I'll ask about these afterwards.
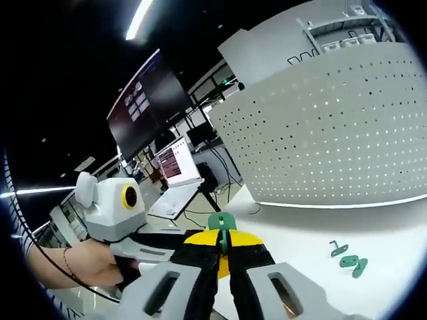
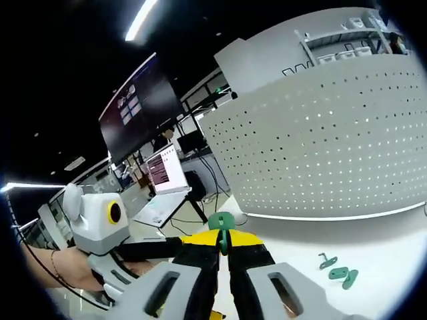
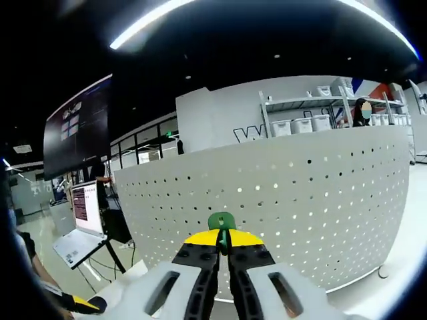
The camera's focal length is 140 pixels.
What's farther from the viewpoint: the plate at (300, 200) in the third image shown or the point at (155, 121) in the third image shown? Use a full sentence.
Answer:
Ranking the plate at (300, 200) in the third image shown and the point at (155, 121) in the third image shown by depth, the farther comes out as the point at (155, 121) in the third image shown.
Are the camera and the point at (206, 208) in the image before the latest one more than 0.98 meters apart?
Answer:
yes
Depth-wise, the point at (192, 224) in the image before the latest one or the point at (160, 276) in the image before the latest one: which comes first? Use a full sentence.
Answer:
The point at (192, 224) in the image before the latest one and the point at (160, 276) in the image before the latest one differ in depth, and the closer of them is the point at (160, 276) in the image before the latest one.
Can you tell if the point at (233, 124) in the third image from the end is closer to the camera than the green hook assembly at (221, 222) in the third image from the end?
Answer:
no
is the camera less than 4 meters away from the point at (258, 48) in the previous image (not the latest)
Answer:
yes
